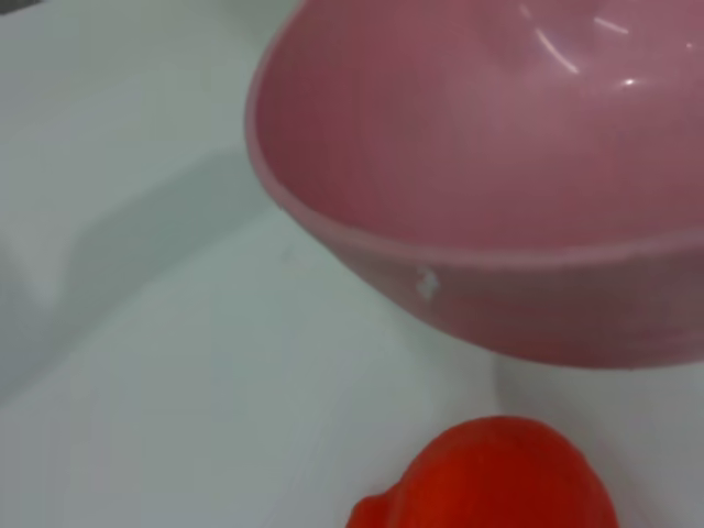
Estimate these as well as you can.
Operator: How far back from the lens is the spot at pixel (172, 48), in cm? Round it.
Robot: Roughly 48 centimeters.
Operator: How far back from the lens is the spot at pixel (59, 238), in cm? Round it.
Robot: Roughly 36 centimeters.
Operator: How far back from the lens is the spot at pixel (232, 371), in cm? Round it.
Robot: Roughly 29 centimeters.
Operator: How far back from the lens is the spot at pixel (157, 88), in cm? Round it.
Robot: Roughly 45 centimeters.
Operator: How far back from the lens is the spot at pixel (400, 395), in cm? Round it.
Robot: Roughly 27 centimeters.
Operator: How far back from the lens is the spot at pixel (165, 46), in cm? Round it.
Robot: Roughly 48 centimeters.
